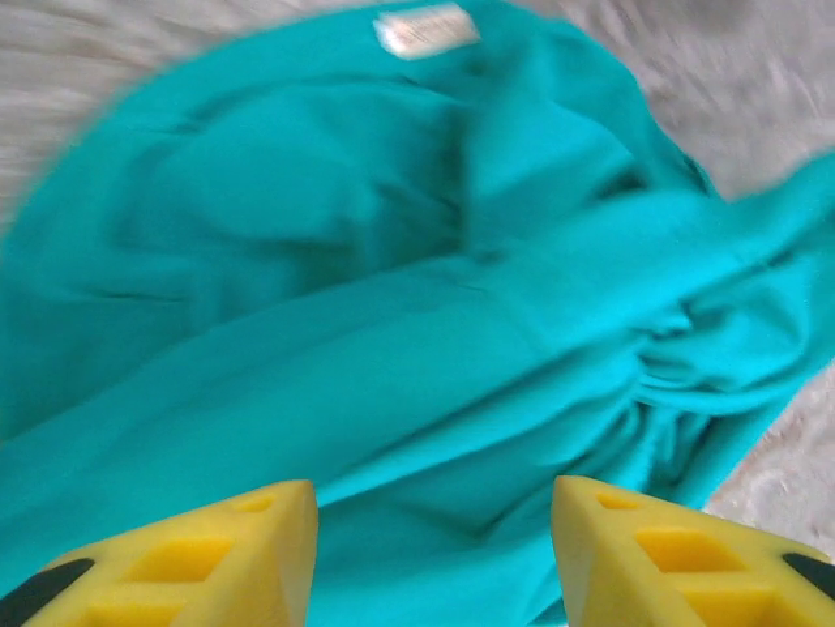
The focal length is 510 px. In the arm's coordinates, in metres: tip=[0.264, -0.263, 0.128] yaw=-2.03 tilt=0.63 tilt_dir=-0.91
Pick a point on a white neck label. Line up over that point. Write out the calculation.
White neck label: at (425, 29)
Spot straight below the gripper: (383, 469)
Gap right in the image ≈ 0.032 m
Gap up in the image ≈ 0.173 m
Image right, in the arm's axes = (cos(yaw), sin(yaw)) = (cos(-2.03), sin(-2.03)) = (-0.443, -0.896)
Image up, in the arm's axes = (-sin(yaw), cos(yaw)) = (0.896, -0.443)
Move = gap right × image right + gap up × image up = 0.032 × (-0.443, -0.896) + 0.173 × (0.896, -0.443) = (0.141, -0.105) m
Target = tip + move = (0.264, -0.263) + (0.141, -0.105) = (0.405, -0.368) m
Length of the move = √(0.141² + (-0.105)²) = 0.176 m
Lined up before moving (within 0.02 m)? 0.176 ≥ 0.02, so no
